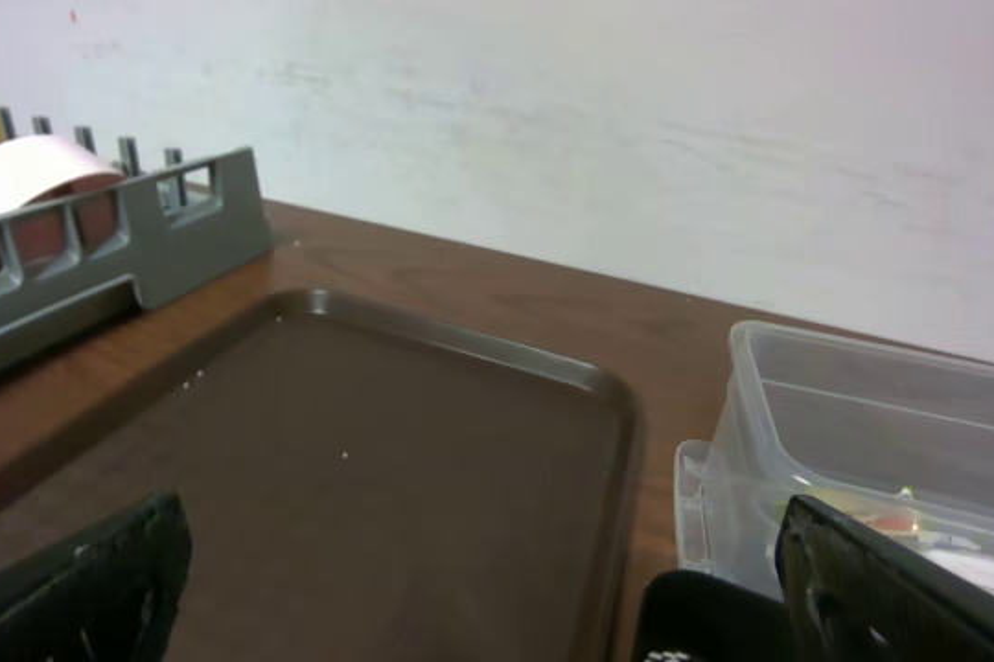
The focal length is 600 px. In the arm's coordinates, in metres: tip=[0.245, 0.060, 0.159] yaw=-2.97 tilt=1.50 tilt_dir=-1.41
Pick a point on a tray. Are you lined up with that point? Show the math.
Tray: pixel (392, 451)
Spot straight below the gripper: below the image
Offset right in the image ≈ -0.038 m
Offset up in the image ≈ 0.207 m
Image right, in the arm's axes = (cos(yaw), sin(yaw)) = (cos(-2.97), sin(-2.97)) = (-0.985, -0.171)
Image up, in the arm's axes = (-sin(yaw), cos(yaw)) = (0.171, -0.985)
Move = offset right × image right + offset up × image up = -0.038 × (-0.985, -0.171) + 0.207 × (0.171, -0.985) = (0.073, -0.197) m
New position = tip + move = (0.245, 0.060) + (0.073, -0.197) = (0.318, -0.137) m
Length of the move = √(0.073² + (-0.197)²) = 0.210 m
Lined up (within 0.02 m)? 0.210 ≥ 0.02, so no
